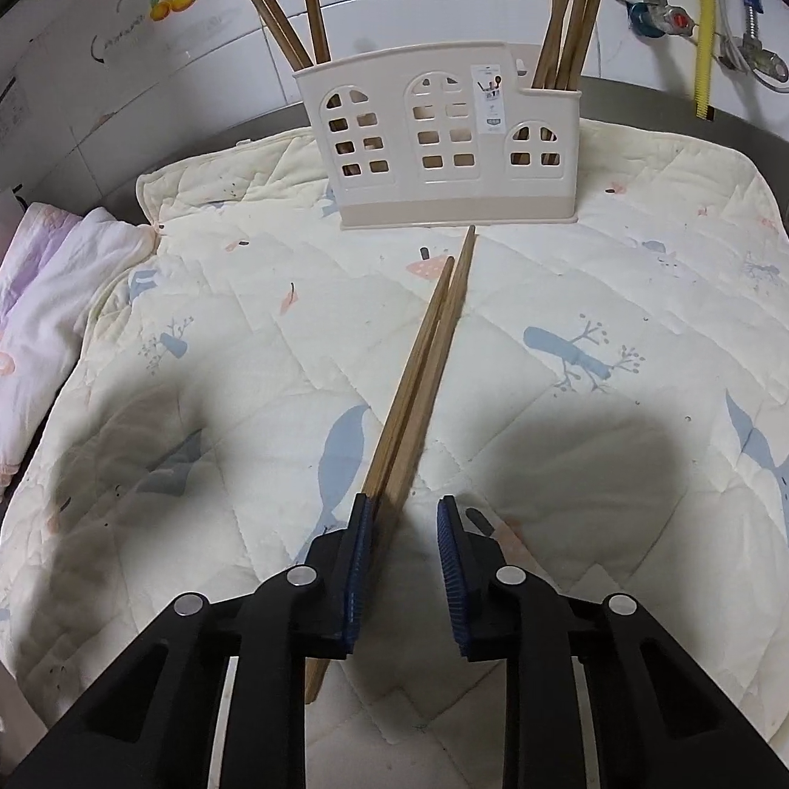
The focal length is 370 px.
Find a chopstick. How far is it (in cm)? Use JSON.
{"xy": [389, 475], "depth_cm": 14.3}
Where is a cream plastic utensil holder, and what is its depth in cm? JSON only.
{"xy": [417, 143], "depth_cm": 20.8}
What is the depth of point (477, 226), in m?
0.248
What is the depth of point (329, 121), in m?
0.202
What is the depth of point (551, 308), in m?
0.185
